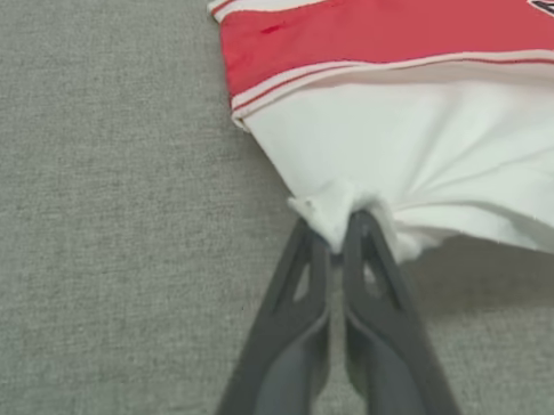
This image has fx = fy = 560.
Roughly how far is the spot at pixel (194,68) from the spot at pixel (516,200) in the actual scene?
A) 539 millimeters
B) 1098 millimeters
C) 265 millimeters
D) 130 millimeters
D) 130 millimeters
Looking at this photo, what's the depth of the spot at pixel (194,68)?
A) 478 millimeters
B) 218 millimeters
B) 218 millimeters
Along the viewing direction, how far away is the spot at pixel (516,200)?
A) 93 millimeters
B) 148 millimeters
B) 148 millimeters
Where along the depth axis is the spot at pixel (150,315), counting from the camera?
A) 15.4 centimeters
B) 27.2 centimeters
A) 15.4 centimeters
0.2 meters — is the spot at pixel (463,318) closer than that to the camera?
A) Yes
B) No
A) Yes
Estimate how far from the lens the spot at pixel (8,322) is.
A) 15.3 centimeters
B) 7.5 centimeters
A) 15.3 centimeters
